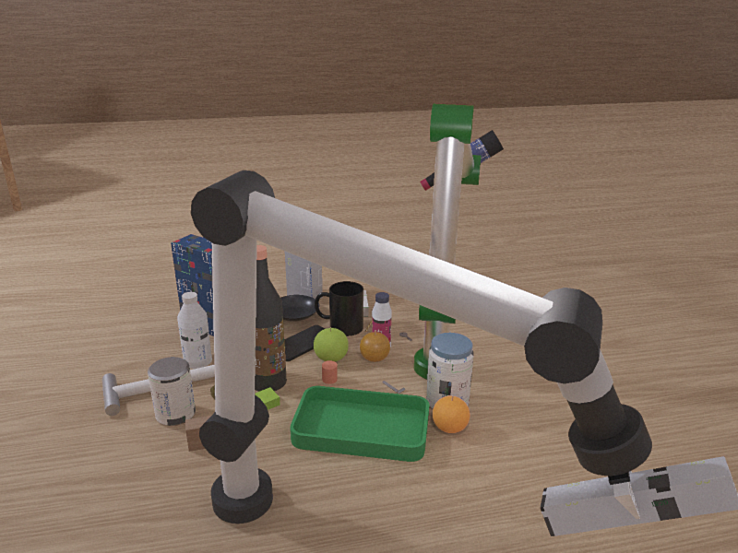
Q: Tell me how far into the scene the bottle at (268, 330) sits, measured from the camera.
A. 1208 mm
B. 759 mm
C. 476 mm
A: A. 1208 mm
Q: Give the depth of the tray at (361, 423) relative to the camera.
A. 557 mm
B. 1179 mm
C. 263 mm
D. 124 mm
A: B. 1179 mm
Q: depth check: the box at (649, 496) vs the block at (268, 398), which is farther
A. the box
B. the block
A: B. the block
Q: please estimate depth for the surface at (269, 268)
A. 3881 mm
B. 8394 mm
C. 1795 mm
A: C. 1795 mm
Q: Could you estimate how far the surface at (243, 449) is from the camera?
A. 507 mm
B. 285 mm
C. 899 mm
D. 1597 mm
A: C. 899 mm
